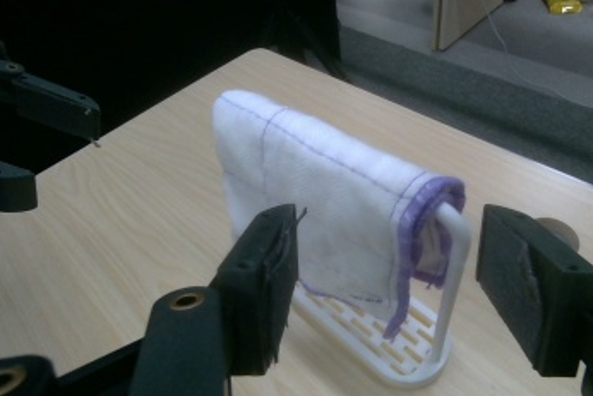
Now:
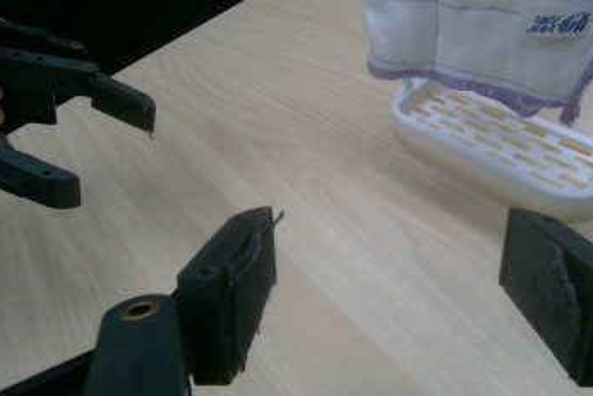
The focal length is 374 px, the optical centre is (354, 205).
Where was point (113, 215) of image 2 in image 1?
hidden
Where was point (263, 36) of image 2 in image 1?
[176, 152]
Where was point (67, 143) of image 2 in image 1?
out of view
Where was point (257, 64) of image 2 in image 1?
[169, 186]
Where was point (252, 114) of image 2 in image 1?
[159, 248]
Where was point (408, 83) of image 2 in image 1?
hidden
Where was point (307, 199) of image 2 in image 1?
hidden
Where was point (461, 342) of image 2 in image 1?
out of view
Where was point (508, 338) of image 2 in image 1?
out of view
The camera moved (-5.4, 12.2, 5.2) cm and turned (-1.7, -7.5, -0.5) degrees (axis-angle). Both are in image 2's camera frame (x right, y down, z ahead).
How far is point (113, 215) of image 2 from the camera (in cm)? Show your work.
In image 1: hidden, so can't triangulate
Depth ≈ 31.8 cm
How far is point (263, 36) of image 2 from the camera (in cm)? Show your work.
In image 1: (176, 152)
Lens distortion: small
Without the rotation = (176, 152) rotated by (1.7, 7.5, 0.5) degrees = (233, 142)
Disparity in y = 142 - 36 = 106 px
Pixels from centre = 142 - 205 = -63 px
Depth = (focal length · move down - pixels from centre · move ahead) / disparity = (374 · 12.2 - (-63) · 5.2) / 106 = (4562.8 - (-327.6)) / 106 = 4890.4 / 106 = 46.1 cm
